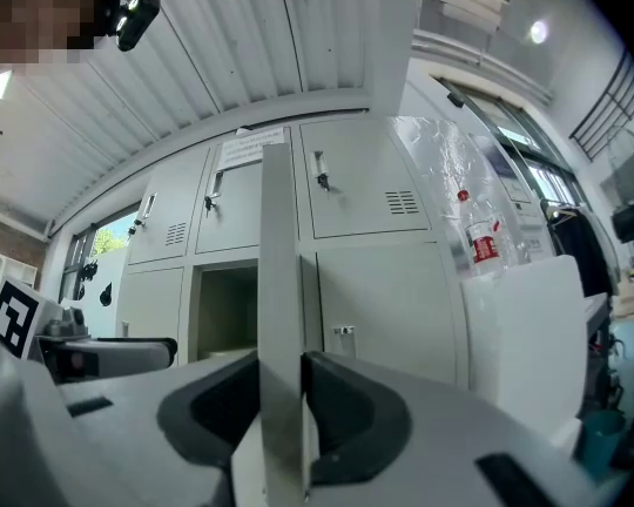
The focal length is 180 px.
Between point (368, 220) and point (280, 366), the greater distance from the camera belongs to point (368, 220).
Depth comparison of point (287, 286) and point (343, 216): the farther is point (343, 216).
Point (287, 244) sits 11 centimeters from the camera.
Relative to the camera, point (304, 269) sits at a depth of 34 centimeters.
Relative to the camera, point (139, 191) sits at a depth of 132 centimeters.
Measured in 3D, the distance from point (139, 191) to point (368, 220) is 230 centimeters.
The vector from point (287, 244) to point (287, 286) has a length of 3 centimeters.
